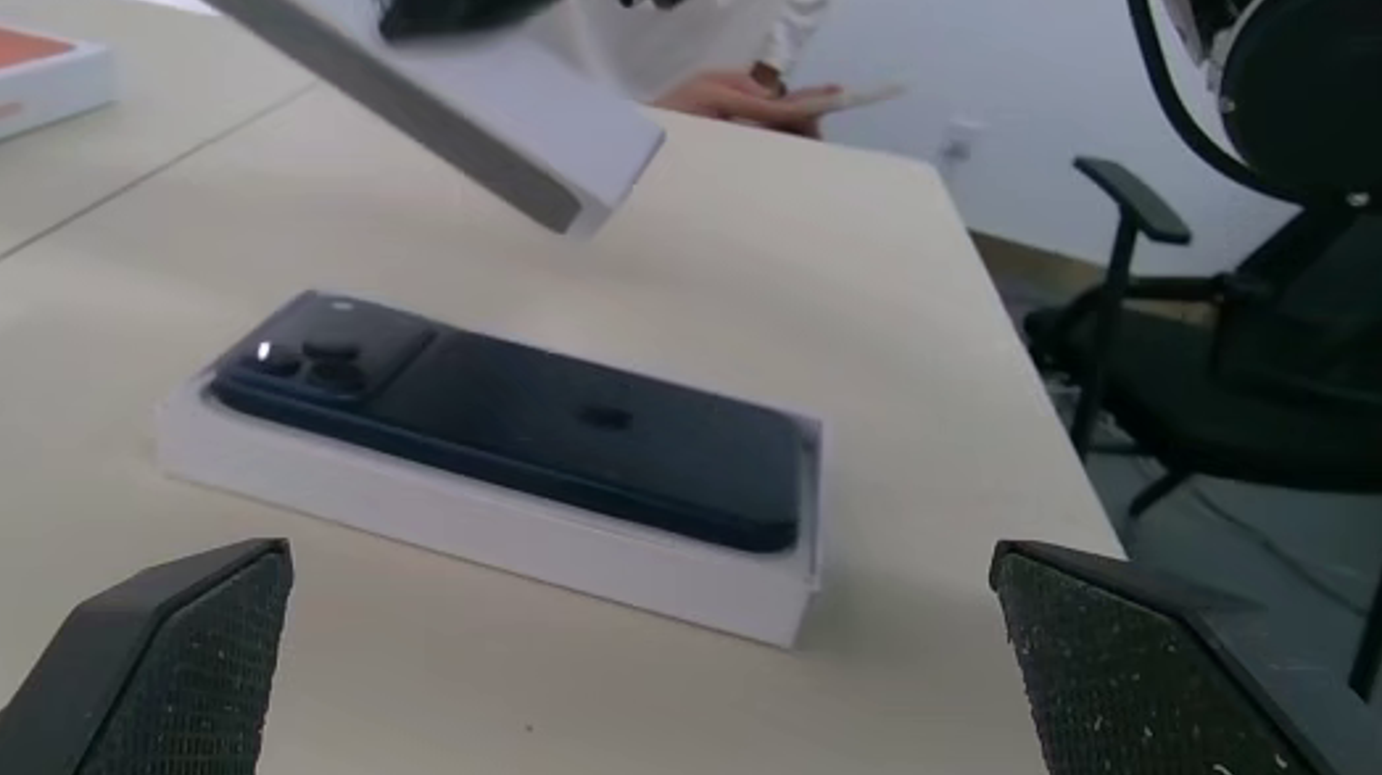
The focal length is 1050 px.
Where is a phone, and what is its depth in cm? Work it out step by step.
Position in the image: (629, 446)
Opposite edges: (244, 342), (801, 493)
Size in the image = √((801 − 244)² + (493 − 342)²) = 577 px
True size ≈ 15.5 cm
Depth = focal length × true size / size in the image = 1050 × 15.5 / 577 = 28.2 cm
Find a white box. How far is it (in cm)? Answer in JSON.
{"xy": [755, 597], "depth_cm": 25.4}
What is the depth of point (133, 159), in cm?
47.1
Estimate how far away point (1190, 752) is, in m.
0.073
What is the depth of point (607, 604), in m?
0.264
